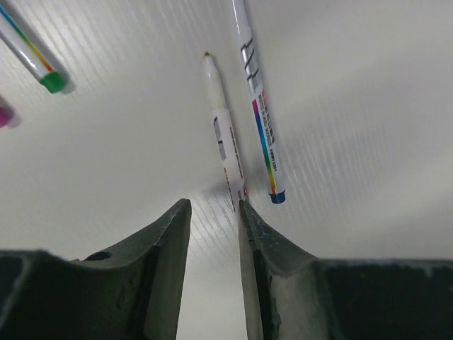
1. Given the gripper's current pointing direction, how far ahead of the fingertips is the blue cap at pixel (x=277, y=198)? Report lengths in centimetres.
Approximately 1.3 centimetres.
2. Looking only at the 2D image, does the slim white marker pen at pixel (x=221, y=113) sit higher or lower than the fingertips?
The slim white marker pen at pixel (x=221, y=113) is higher in the 2D image.
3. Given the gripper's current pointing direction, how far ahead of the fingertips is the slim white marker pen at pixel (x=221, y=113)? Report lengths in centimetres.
Approximately 4.1 centimetres.
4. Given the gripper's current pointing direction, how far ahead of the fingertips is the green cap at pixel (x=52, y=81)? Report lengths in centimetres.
Approximately 4.3 centimetres.
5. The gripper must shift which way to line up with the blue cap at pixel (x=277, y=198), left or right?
Easy: right.
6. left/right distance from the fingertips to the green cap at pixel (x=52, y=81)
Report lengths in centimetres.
Close to 9.1 centimetres left.
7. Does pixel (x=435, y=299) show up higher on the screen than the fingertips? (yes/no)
No.
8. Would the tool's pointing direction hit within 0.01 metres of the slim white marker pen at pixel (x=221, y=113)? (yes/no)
No
